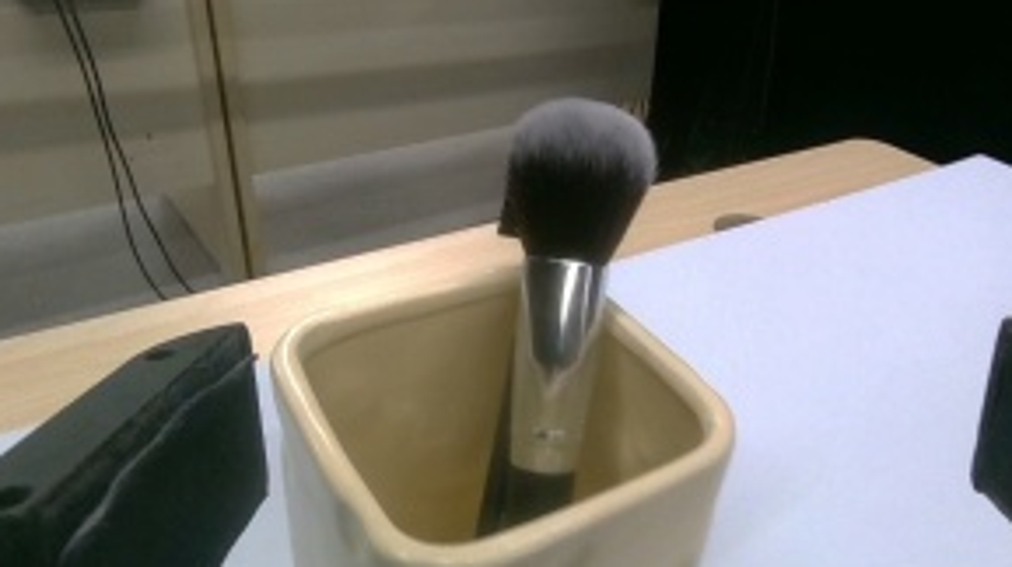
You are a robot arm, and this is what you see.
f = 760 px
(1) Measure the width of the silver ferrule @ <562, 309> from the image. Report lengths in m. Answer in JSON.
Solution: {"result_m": 0.018}
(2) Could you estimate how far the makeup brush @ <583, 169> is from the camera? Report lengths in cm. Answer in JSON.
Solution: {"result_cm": 17.0}
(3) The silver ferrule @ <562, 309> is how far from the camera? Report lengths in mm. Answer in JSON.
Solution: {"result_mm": 174}
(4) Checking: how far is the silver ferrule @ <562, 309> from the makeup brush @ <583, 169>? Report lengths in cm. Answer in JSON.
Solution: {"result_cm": 3.2}
